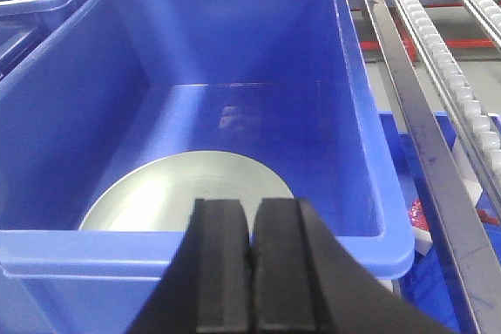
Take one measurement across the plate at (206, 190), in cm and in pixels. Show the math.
Physical span ≈ 19.0 cm
Opposite edges: (106, 190), (289, 190)
Apparent span = 289 - 106 = 183 px
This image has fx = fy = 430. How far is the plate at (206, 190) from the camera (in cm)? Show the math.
Depth = focal length · physical span / apparent span = 430 · 19.0 / 183 = 44.6 cm
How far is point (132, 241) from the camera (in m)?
0.254
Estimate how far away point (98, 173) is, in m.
0.544
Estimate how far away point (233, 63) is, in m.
0.689
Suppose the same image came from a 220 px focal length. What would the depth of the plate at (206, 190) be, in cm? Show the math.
Depth = focal length · physical span / apparent span = 220 · 19.0 / 183 = 22.8 cm
